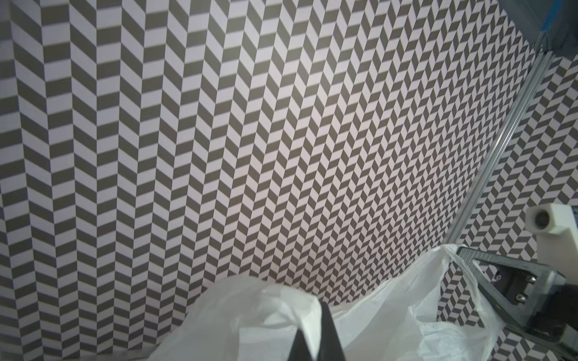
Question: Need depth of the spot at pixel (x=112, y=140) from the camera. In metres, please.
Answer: Approximately 0.320 meters

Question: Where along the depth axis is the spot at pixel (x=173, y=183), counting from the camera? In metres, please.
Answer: Approximately 0.370 meters

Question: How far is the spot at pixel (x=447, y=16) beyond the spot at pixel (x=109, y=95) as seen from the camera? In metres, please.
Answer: Approximately 0.152 meters

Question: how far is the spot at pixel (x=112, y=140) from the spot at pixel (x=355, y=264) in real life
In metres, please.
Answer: Approximately 0.629 meters

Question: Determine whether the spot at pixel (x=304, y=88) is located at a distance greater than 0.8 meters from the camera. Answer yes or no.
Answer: No

